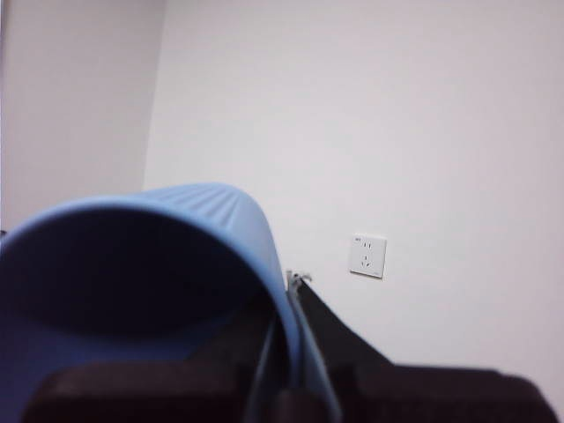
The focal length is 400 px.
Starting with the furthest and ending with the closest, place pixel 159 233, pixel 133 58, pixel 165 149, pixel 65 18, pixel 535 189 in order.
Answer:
pixel 165 149 > pixel 133 58 > pixel 65 18 > pixel 535 189 > pixel 159 233

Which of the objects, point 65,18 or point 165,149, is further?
point 165,149

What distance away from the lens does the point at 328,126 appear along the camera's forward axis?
1.008 metres

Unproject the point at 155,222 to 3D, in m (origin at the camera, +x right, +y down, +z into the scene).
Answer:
(-0.061, 0.006, 0.183)

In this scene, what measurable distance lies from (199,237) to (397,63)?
858 mm

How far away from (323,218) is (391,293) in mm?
246

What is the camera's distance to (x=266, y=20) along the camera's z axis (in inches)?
42.73

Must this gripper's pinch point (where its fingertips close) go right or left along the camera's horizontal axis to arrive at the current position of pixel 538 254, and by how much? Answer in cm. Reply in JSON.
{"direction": "right", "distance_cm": 46.3}

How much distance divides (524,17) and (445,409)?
3.138ft

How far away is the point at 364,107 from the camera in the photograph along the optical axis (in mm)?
961

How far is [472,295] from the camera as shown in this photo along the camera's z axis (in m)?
0.802

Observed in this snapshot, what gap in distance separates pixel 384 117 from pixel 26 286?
90.7cm

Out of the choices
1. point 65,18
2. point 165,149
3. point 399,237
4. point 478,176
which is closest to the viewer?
point 478,176

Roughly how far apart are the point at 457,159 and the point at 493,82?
0.168 m

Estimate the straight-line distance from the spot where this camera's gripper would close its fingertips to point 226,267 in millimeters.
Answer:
77

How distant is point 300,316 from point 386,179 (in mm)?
862

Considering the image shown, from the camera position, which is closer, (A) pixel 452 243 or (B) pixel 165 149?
(A) pixel 452 243

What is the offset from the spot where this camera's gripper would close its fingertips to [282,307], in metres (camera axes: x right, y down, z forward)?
(-0.001, -0.003, -0.038)

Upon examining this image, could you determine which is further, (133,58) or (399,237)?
(133,58)

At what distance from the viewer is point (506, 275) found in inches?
30.25

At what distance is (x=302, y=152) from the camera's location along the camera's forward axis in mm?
1042

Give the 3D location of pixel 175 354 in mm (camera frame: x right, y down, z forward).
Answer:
(-45, 57, 157)

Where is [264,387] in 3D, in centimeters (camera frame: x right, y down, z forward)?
(-0.5, 3.8, 8.6)

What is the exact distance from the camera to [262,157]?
110.2 centimetres

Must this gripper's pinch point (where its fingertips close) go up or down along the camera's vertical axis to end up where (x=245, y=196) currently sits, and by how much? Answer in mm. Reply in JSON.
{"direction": "up", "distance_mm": 36}

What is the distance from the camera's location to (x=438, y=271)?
0.848 meters

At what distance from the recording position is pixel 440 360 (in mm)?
829
